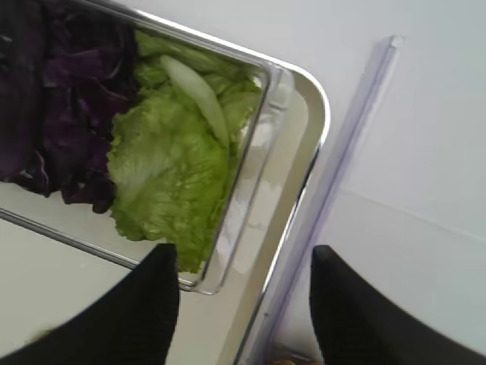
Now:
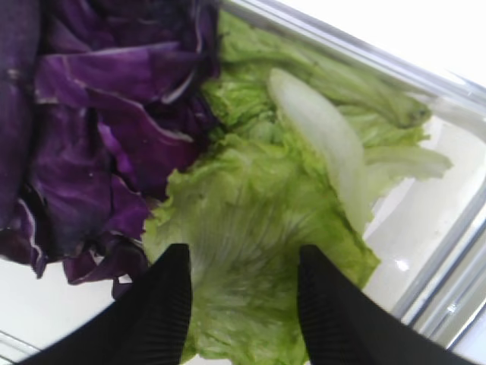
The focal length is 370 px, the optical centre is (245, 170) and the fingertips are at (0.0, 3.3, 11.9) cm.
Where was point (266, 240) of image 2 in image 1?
[175, 155]
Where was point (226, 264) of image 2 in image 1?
[155, 174]
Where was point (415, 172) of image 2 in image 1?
[249, 107]
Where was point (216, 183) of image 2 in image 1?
[143, 121]
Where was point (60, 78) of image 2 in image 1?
[56, 70]
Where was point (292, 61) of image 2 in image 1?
[173, 51]
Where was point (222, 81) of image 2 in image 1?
[142, 67]
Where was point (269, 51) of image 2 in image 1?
[160, 47]
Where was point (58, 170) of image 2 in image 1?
[57, 129]
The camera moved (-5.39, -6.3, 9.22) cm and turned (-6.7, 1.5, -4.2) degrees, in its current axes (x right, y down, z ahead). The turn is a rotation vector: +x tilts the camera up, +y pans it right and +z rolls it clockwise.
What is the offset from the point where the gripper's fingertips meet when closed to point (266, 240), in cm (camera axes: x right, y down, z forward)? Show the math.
In image 1: (175, 155)
Lens distortion: small
Corrected for the turn = (175, 155) rotated by (6.7, -1.5, 4.2) degrees = (167, 106)
Disparity in y = 106 - 240 = -134 px
Pixels from centre = 106 - 170 = -64 px
Depth = (focal length · move down - pixels from centre · move ahead) / disparity = (370 · (-6.3) - (-64) · 9.22) / (-134) = (-2331 - (-590.08)) / (-134) = -1740.92 / (-134) = 13.0 cm
Right of the camera = (x - centre x) · depth / focal length = (266 - 245) · 13.0 / 370 = 0.7 cm
Down from the camera = (y - centre y) · depth / focal length = (240 - 170) · 13.0 / 370 = 2.5 cm
Offset = (right, down, depth) - fingertips = (0.7, 2.5, 13.0) - (0.0, 3.3, 11.9) = (0.7, -0.8, 1.1) cm
Is that point where the fingertips would close? maybe
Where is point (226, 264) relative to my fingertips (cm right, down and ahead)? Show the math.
In image 1: (155, 174)
Lens distortion: small
Corrected for the turn = (155, 174) rotated by (6.7, -1.5, 4.2) degrees = (146, 123)
Disparity in y = 123 - 264 = -141 px
Pixels from centre = 123 - 170 = -47 px
Depth = (focal length · move down - pixels from centre · move ahead) / disparity = (370 · (-6.3) - (-47) · 9.22) / (-141) = (-2331 - (-433.34)) / (-141) = -1897.66 / (-141) = 13.5 cm
Right of the camera = (x - centre x) · depth / focal length = (226 - 245) · 13.5 / 370 = -0.7 cm
Down from the camera = (y - centre y) · depth / focal length = (264 - 170) · 13.5 / 370 = 3.4 cm
Offset = (right, down, depth) - fingertips = (-0.7, 3.4, 13.5) - (0.0, 3.3, 11.9) = (-0.7, 0.1, 1.6) cm
Is that point where the fingertips would close? maybe
